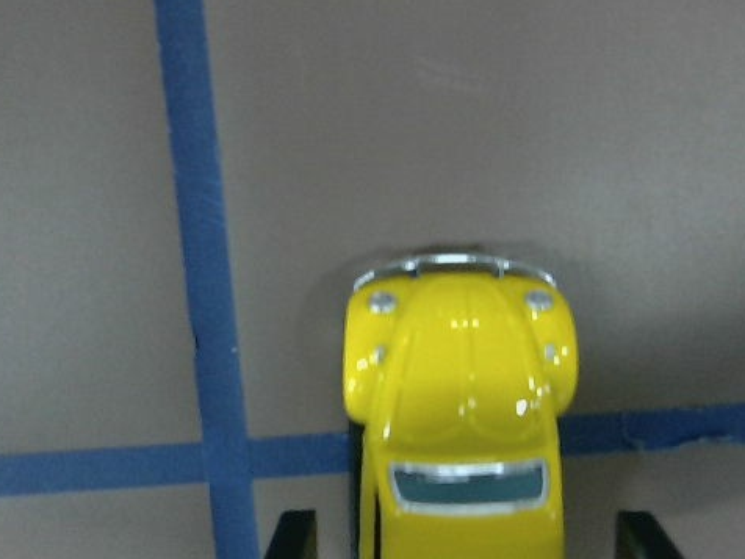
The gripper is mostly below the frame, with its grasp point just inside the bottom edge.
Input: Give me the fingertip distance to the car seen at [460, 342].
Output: About 5.0 cm
